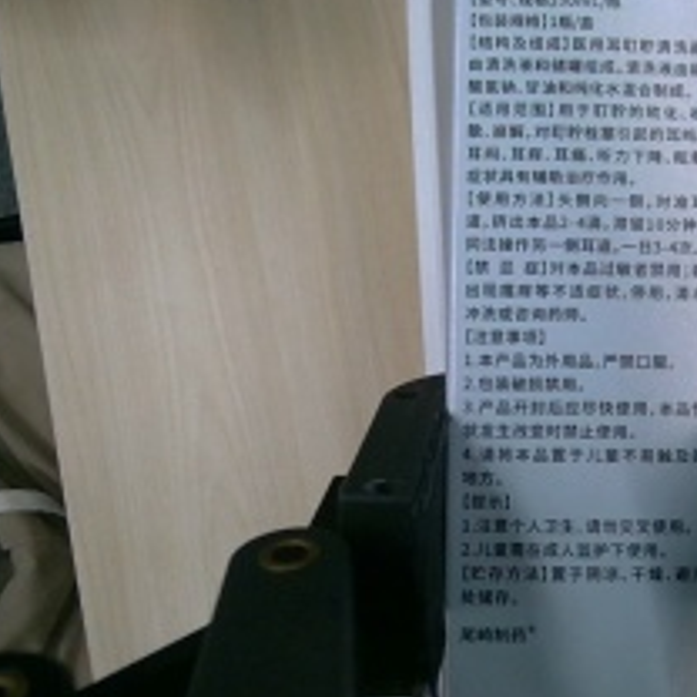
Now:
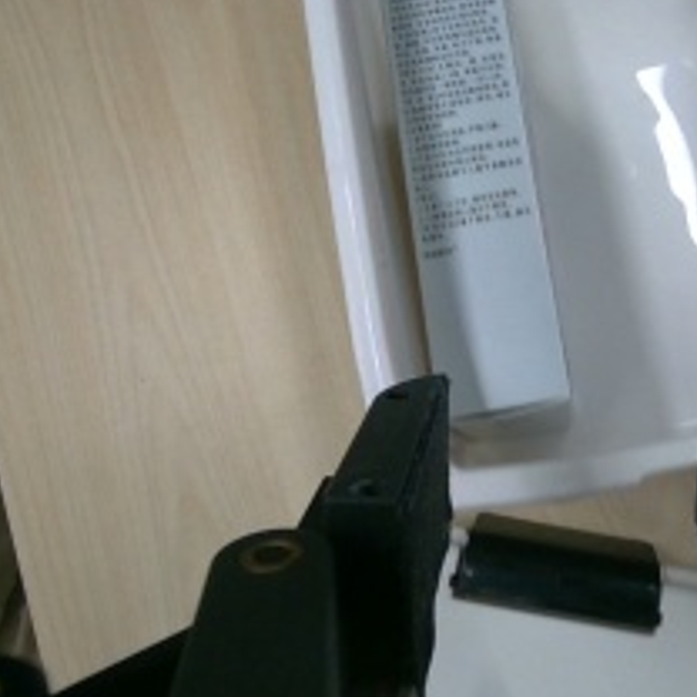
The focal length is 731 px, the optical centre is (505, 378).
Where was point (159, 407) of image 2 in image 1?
[224, 499]
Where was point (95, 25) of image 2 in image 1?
[190, 144]
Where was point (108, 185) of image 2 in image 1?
[192, 294]
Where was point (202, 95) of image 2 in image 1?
[282, 220]
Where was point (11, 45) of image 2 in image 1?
[113, 154]
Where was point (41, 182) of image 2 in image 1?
[132, 284]
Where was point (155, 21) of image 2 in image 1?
[244, 147]
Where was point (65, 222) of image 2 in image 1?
[151, 324]
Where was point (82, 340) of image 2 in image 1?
[159, 432]
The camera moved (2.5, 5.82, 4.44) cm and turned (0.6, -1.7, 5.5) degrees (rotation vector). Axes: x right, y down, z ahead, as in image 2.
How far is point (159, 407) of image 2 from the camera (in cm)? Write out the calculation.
Same point in image 1: (224, 499)
Lens distortion: small
With the camera's turn undone = (224, 499) rotated by (-0.6, 1.7, -5.5) degrees = (261, 531)
Shift in y = 531 - 407 = 124 px
Pixels from centre = 531 - 378 = 153 px
Depth = (focal length * move down - pixels from centre * move ahead) / shift = (731 * 5.82 - 153 * 4.44) / 124 = (4254.42 - 679.32) / 124 = 3575.1 / 124 = 28.8 cm
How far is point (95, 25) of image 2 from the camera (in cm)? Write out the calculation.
Same point in image 1: (190, 144)
Lens distortion: small
With the camera's turn undone = (190, 144) rotated by (-0.6, 1.7, -5.5) degrees = (196, 185)
Shift in y = 185 - 25 = 160 px
Pixels from centre = 185 - 378 = -193 px
Depth = (focal length * move down - pixels from centre * move ahead) / shift = (731 * 5.82 - (-193) * 4.44) / 160 = (4254.42 - (-856.92)) / 160 = 5111.34 / 160 = 31.9 cm
